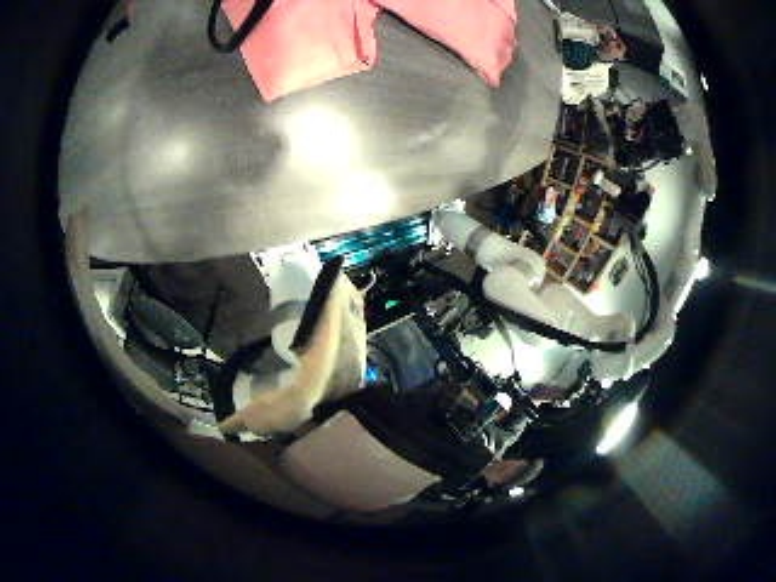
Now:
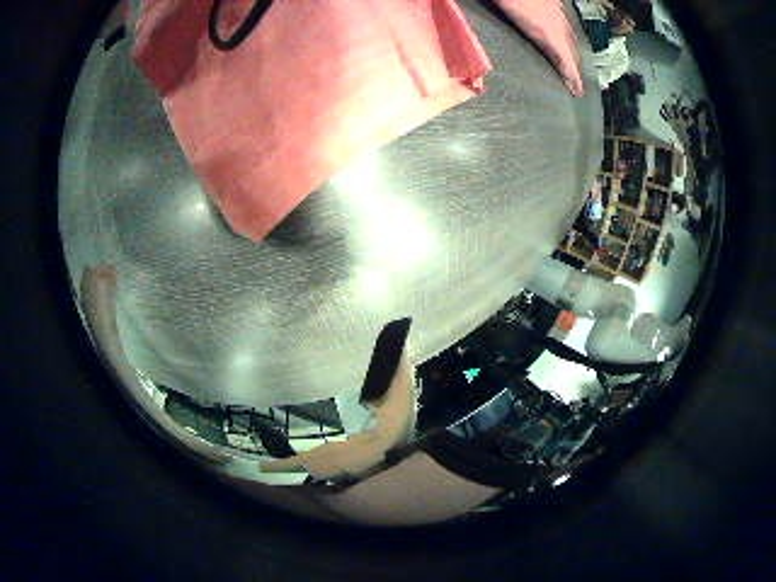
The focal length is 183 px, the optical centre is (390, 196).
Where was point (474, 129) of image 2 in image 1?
[369, 83]
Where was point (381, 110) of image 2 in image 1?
[322, 68]
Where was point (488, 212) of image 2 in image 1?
[376, 128]
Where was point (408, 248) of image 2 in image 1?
[326, 129]
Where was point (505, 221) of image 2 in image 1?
[391, 140]
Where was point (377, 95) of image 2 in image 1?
[321, 63]
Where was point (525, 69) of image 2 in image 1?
[422, 58]
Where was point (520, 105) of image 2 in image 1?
[409, 77]
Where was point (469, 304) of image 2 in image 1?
[365, 190]
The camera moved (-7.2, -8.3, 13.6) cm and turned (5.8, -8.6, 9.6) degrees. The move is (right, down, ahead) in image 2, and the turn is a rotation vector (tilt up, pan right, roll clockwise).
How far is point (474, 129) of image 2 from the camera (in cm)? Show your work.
Same point in image 1: (369, 83)
Lens distortion: too large to triangulate
Depth by eye ≈ 10.9 cm
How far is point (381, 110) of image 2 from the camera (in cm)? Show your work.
Same point in image 1: (322, 68)
Lens distortion: too large to triangulate
Depth by eye ≈ 7.6 cm
